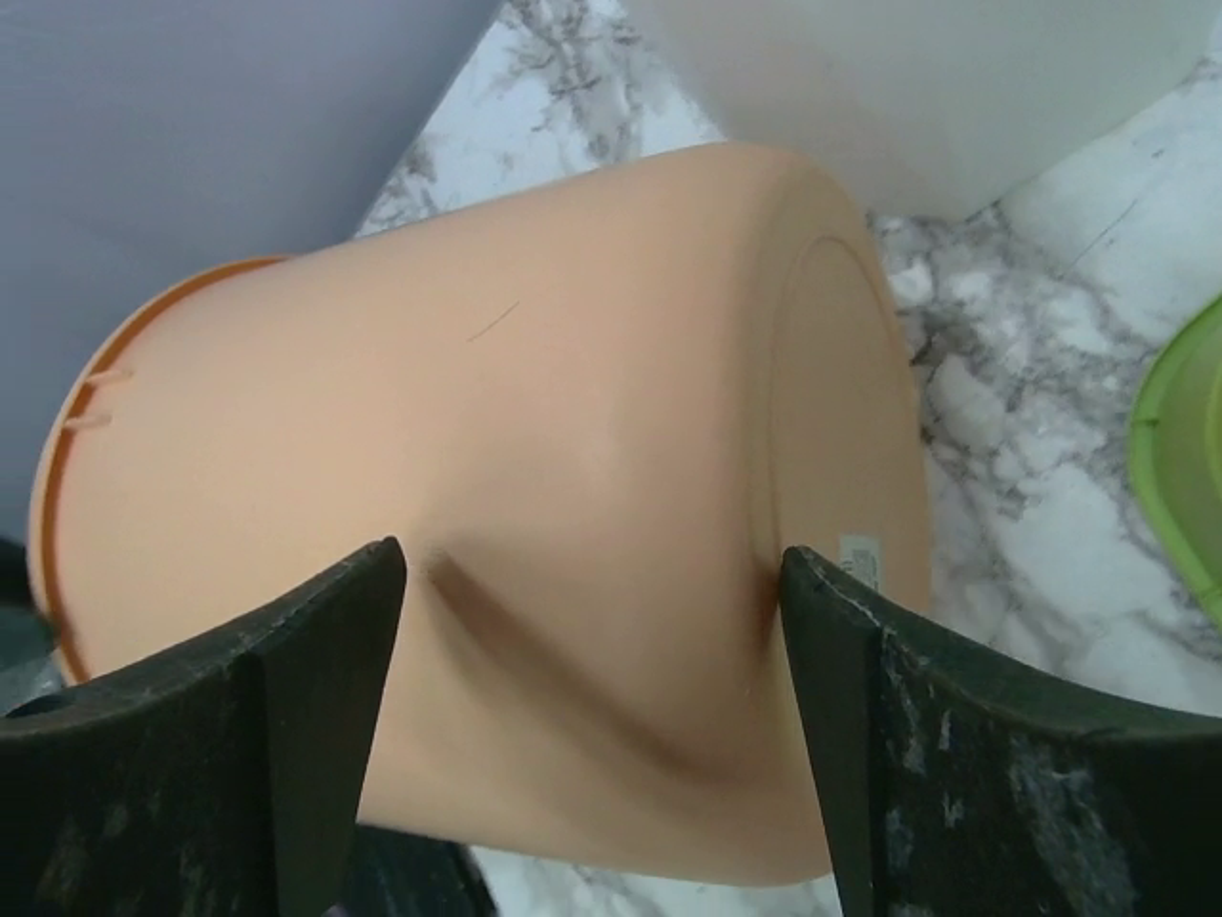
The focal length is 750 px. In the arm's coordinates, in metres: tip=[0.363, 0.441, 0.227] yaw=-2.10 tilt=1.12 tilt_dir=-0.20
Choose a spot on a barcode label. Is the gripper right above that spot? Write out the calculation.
Barcode label: at (860, 549)
Where the gripper would land: (587, 562)
Offset right in the picture ≈ 0.030 m
Offset up in the picture ≈ 0.002 m
Picture right, in the arm's axes = (cos(yaw), sin(yaw)) = (cos(-2.10), sin(-2.10)) = (-0.505, -0.863)
Picture up, in the arm's axes = (-sin(yaw), cos(yaw)) = (0.863, -0.505)
Move = offset right × picture right + offset up × picture up = 0.030 × (-0.505, -0.863) + 0.002 × (0.863, -0.505) = (-0.013, -0.027) m
New position = tip + move = (0.363, 0.441) + (-0.013, -0.027) = (0.350, 0.414) m
Distance to move = √((-0.013)² + (-0.027)²) = 0.030 m
Lined up (within 0.02 m)? 0.030 ≥ 0.02, so no
